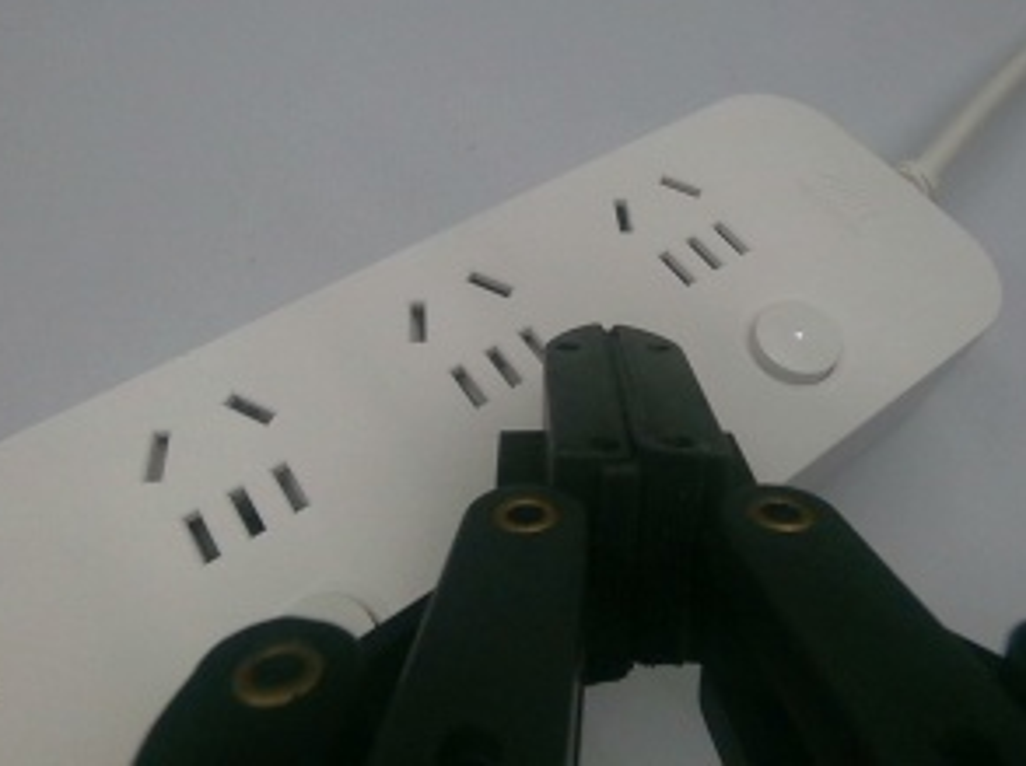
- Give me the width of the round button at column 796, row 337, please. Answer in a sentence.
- That'd be about 1.4cm.
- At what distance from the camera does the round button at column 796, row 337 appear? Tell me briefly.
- 12.3cm or so.
